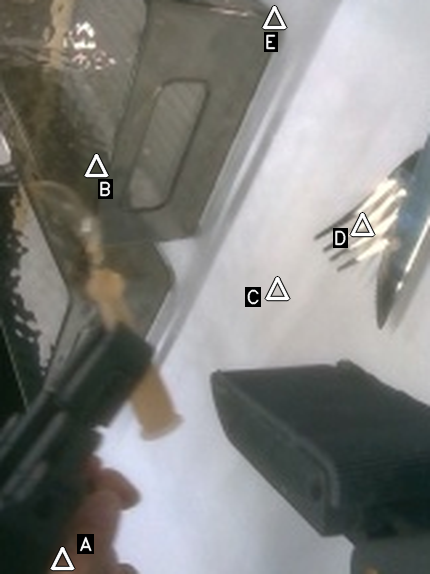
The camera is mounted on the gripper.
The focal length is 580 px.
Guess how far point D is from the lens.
Around 25.6 centimetres.
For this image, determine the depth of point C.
Around 31.2 centimetres.
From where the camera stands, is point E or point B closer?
Point E.
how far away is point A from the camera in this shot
Around 23.2 centimetres.
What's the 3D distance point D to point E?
Around 11.3 centimetres.
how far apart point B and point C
Around 16.3 centimetres.
